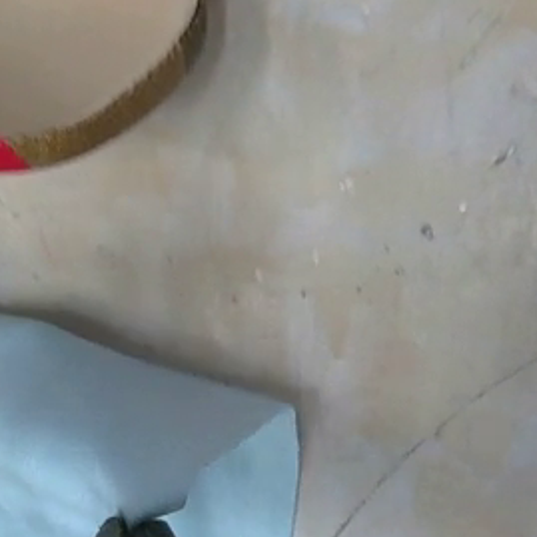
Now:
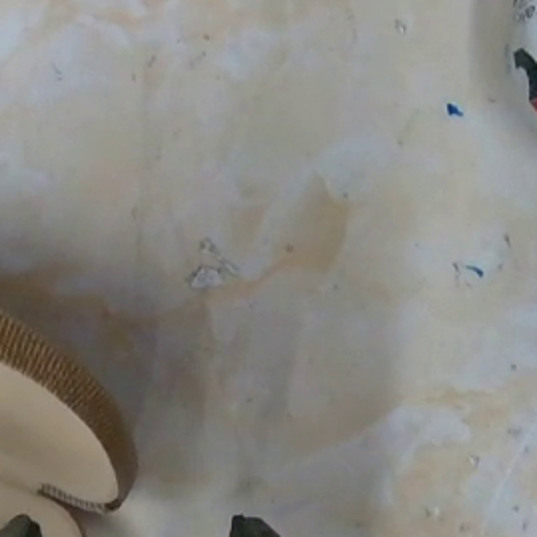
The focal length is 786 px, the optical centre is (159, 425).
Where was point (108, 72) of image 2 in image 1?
out of view
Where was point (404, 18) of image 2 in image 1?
out of view
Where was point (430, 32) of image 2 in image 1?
out of view
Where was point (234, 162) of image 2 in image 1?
out of view
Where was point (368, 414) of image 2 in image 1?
out of view
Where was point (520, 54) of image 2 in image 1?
out of view
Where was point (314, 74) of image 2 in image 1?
out of view
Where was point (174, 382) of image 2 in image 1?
out of view
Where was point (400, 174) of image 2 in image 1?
out of view
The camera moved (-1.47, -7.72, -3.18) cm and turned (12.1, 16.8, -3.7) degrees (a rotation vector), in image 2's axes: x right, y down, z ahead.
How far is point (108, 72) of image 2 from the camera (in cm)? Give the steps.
In image 1: out of view, so can't triangulate
Depth ≈ 18.9 cm
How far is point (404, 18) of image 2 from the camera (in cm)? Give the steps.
In image 1: out of view, so can't triangulate
Depth ≈ 16.7 cm
